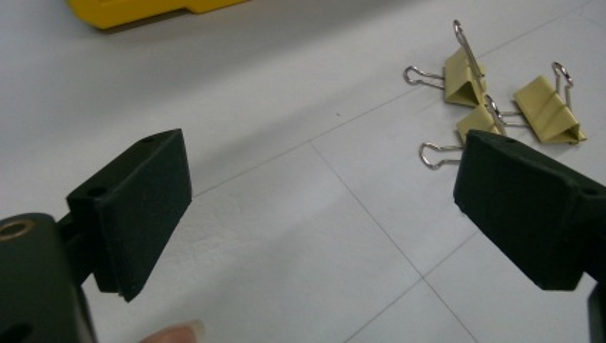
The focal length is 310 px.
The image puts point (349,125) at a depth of 7.3 in.
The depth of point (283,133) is 7.0 in.
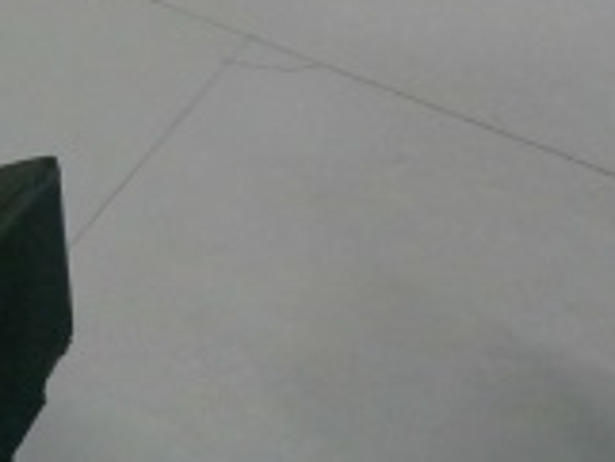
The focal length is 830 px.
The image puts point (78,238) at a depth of 5.9 in.
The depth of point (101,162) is 6.2 in.
